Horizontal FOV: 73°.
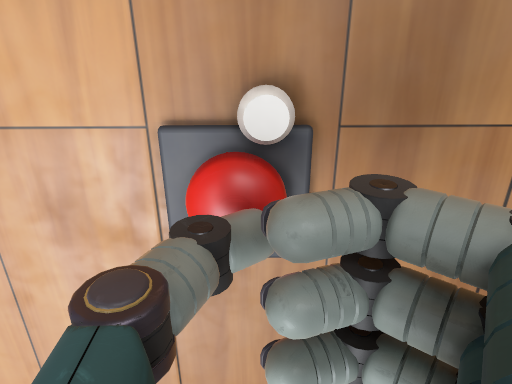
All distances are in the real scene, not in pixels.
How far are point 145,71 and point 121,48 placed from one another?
1.9cm

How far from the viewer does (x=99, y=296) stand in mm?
119

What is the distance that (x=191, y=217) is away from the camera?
0.601ft

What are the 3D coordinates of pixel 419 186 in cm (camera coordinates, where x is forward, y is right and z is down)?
(25.1, 11.9, -0.4)

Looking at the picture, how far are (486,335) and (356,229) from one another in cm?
5.0

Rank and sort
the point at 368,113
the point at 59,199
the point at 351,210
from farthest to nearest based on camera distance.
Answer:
the point at 59,199 > the point at 368,113 > the point at 351,210

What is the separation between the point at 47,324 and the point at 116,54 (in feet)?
0.791

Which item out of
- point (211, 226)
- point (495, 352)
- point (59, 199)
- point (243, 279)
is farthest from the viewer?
point (243, 279)

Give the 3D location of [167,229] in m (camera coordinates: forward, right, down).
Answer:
(0.264, -0.068, 0.029)

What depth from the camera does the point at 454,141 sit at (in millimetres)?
237

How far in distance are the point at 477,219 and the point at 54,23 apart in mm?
242

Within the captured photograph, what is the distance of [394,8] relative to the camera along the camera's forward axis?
204 millimetres

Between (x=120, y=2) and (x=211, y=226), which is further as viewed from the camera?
(x=120, y=2)

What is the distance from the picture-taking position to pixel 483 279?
0.355 feet

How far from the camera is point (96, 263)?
0.277 meters

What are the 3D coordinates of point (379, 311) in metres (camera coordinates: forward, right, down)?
(0.137, 0.049, 0.048)

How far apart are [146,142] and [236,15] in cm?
10.1

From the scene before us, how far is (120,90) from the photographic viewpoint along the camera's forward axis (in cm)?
22.3

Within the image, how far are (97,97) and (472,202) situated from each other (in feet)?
0.713

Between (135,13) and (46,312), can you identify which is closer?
(135,13)

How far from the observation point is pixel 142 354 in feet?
0.351

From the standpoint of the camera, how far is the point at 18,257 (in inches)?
10.79

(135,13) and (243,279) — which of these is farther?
(243,279)
